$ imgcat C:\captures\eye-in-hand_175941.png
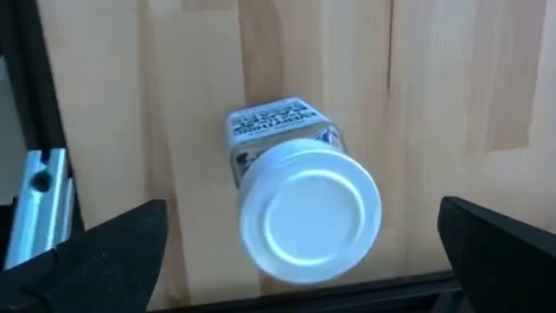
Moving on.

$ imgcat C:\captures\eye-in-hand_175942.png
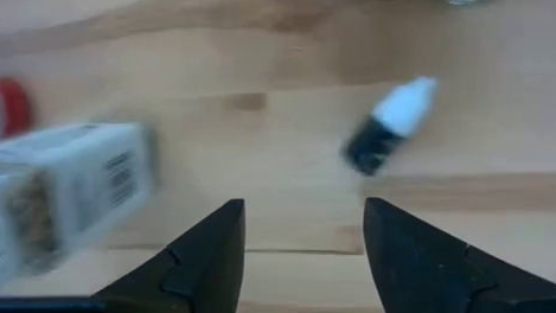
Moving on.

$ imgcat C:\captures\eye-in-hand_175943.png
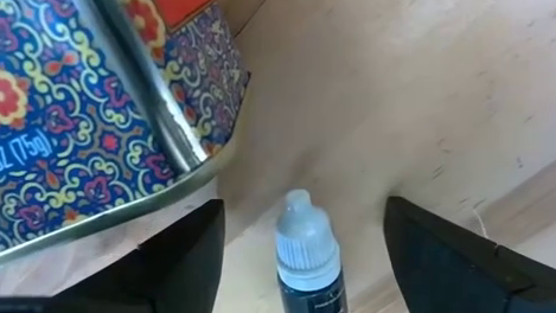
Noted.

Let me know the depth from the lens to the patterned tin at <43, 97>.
4.8 cm
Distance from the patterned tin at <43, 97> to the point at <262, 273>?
9.0 cm
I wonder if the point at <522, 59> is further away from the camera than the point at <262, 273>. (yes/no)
no
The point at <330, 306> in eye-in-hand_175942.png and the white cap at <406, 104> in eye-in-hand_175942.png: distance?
12.0 cm
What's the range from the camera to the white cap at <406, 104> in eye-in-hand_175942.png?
15.9 cm
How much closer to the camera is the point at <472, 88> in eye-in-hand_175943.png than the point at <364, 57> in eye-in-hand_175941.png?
12.4 cm
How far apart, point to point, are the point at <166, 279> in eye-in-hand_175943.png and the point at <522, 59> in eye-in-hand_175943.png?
8.5 cm
